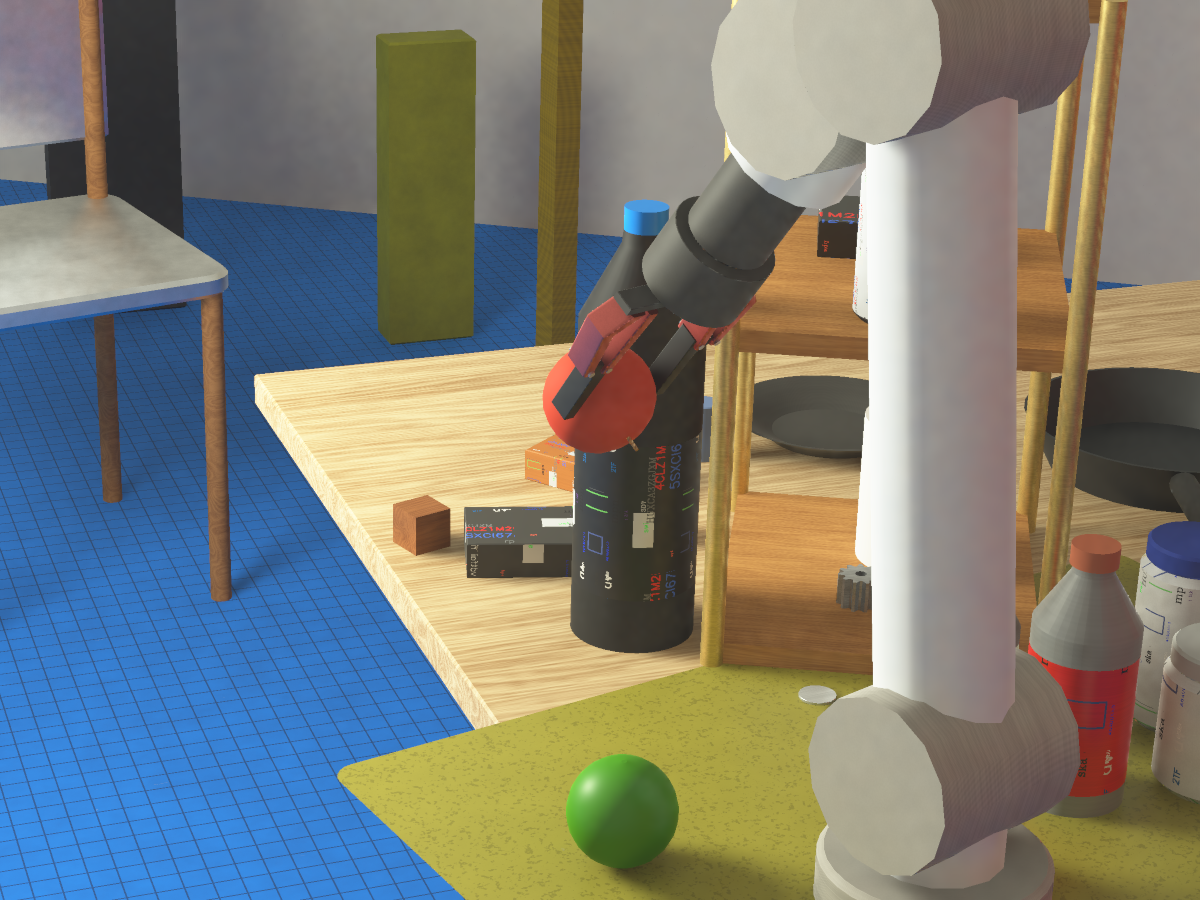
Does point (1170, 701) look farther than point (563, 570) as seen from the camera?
No

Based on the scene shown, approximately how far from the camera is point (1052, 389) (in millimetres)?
2131

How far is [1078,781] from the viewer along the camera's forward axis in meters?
1.529

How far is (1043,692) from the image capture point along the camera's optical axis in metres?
1.394

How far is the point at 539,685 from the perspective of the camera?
1.683 meters

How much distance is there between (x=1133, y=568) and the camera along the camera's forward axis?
1.886 metres

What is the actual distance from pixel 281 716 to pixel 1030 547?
1382 mm

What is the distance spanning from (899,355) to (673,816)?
322 millimetres

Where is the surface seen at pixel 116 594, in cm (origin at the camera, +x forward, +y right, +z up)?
(333.8, -65.0, -19.4)

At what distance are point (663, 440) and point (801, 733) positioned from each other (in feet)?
0.712

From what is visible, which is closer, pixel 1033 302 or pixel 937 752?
pixel 937 752

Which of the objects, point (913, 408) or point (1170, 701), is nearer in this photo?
point (913, 408)

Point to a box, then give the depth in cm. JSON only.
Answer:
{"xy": [518, 541], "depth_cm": 183.3}

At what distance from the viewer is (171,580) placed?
3383 mm

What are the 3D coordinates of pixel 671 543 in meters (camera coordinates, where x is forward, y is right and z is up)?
(1.707, 0.049, -0.064)

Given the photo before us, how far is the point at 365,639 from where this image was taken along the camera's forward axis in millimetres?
3234

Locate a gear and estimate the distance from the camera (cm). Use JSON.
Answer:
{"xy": [855, 588], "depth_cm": 175.9}

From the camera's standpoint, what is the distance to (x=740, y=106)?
4.496ft

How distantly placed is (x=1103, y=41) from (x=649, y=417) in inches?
14.32
